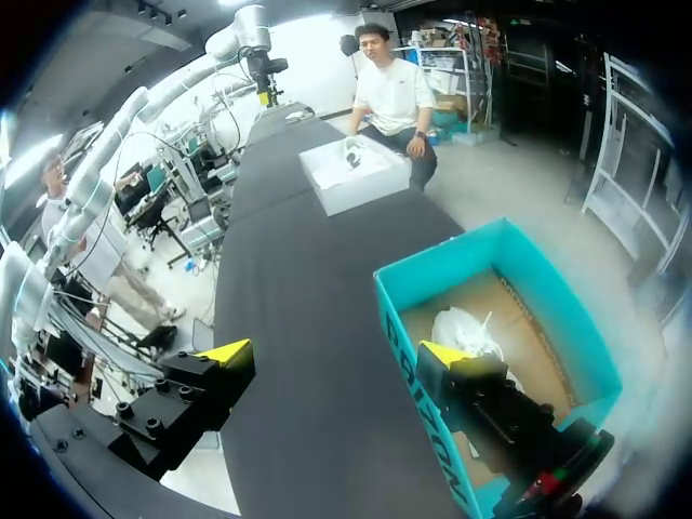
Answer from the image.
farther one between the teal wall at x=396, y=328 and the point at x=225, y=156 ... point at x=225, y=156
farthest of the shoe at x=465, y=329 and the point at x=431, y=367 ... shoe at x=465, y=329
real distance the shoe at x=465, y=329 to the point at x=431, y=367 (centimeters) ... 26.5
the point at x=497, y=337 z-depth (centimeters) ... 34.0
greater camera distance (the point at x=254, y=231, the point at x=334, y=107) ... point at x=334, y=107
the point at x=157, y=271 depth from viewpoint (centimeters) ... 219.5
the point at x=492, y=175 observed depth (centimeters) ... 190.8
